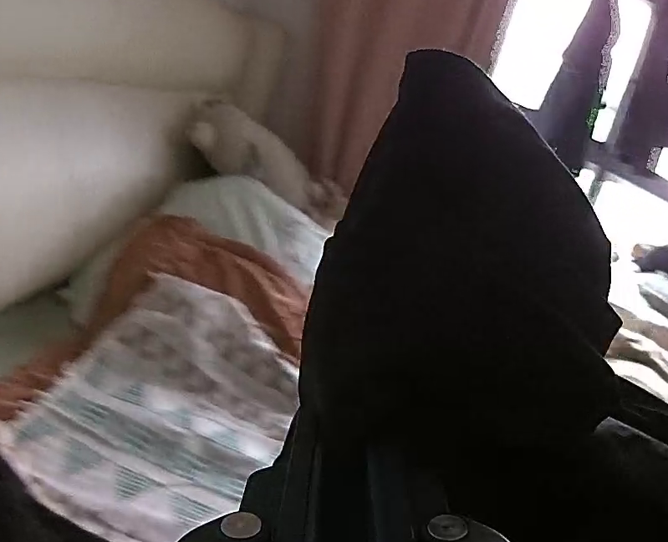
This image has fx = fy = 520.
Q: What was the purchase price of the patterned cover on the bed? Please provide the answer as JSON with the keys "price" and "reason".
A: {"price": null, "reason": "The purchase price cannot be determined from the photo."}
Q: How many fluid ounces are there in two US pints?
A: There are 32 US fluid ounces in two US pints.
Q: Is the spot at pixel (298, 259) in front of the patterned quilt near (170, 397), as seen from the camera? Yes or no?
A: no
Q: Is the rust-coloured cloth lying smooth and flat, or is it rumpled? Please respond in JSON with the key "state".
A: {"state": "rumpled"}
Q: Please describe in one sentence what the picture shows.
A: The picture shows a large black fabric-like object held up in front of the camera, with a bed covered in patterned and rust-coloured textiles, a pale headboard and a bright window behind it.
